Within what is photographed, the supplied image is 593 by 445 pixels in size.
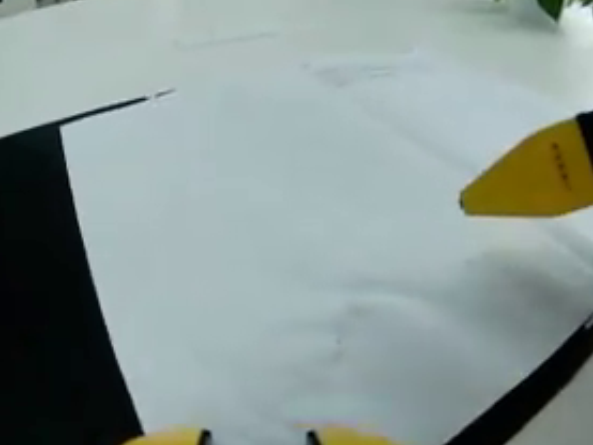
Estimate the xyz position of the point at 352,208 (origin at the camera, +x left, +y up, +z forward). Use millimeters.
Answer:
(-26, 6, 206)

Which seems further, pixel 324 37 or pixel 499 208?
pixel 324 37

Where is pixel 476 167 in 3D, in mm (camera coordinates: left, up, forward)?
(-99, 30, 232)

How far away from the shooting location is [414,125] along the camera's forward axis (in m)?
0.271

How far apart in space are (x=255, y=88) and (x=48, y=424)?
262 millimetres

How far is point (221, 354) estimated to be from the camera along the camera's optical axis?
14.3 centimetres

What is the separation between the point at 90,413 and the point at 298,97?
241 millimetres

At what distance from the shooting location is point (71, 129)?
0.920 feet

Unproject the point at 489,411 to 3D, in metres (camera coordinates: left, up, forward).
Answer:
(-0.064, -0.062, 0.129)

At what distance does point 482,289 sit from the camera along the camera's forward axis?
16.4cm

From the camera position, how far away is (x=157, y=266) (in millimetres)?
176

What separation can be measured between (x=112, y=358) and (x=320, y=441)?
0.259 feet

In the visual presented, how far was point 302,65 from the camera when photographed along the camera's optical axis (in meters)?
0.353

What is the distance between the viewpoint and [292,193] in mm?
215

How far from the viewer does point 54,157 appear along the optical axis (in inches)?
9.84

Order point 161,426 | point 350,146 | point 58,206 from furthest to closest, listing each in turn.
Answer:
point 350,146 > point 58,206 > point 161,426

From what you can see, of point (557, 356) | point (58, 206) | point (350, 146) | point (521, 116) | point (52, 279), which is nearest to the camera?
point (557, 356)

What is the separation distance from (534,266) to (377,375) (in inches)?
3.49

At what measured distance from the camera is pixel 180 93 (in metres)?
0.318

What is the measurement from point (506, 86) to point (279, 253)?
0.279 metres

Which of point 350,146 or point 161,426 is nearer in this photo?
point 161,426

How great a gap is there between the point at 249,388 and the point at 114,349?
5.0 cm

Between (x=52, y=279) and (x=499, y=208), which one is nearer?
(x=499, y=208)
